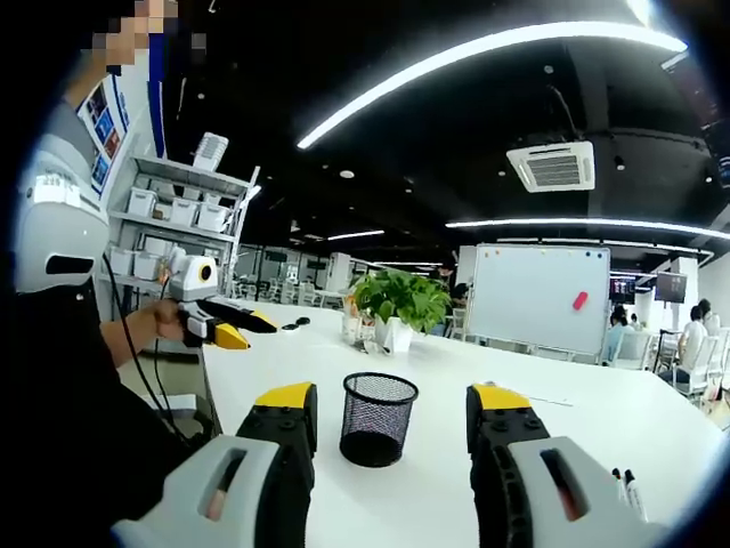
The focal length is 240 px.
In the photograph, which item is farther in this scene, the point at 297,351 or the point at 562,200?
the point at 562,200

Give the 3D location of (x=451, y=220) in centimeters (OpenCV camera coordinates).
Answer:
(135.2, -114.9, 457.7)

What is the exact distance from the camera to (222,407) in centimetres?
25.9

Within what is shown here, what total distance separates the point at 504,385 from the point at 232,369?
67.0 cm

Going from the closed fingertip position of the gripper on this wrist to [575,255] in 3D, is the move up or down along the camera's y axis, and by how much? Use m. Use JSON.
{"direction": "up", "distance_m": 0.189}

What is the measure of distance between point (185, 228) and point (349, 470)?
230.9cm

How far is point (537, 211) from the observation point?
329.7 centimetres

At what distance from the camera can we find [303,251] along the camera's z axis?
228.55 inches

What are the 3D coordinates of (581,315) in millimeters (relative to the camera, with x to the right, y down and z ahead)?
(1094, 206, 984)

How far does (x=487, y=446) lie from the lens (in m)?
0.060

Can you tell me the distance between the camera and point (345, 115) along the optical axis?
1.972 metres

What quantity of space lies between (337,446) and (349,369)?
33.9 centimetres

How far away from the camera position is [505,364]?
78.6 cm

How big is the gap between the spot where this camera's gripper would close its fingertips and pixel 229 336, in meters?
0.211

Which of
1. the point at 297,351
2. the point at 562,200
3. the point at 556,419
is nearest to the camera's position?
the point at 556,419

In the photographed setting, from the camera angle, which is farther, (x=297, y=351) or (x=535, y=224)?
(x=535, y=224)

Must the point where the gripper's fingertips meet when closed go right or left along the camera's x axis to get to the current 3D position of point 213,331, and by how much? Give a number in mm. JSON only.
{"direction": "left", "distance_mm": 211}

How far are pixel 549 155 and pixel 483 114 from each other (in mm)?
778

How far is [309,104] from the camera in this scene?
204.3 cm

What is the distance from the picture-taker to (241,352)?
0.517 m

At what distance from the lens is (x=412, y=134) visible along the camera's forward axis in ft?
7.819

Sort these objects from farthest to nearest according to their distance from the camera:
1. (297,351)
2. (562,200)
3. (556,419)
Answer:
(562,200)
(297,351)
(556,419)

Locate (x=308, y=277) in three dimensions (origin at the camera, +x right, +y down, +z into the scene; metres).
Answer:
(-1.860, -0.013, 5.790)

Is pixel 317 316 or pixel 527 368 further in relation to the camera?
pixel 317 316

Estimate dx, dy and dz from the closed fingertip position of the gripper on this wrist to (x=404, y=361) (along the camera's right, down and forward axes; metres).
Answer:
(0.056, 0.209, 0.608)

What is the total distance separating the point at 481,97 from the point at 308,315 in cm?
233.7
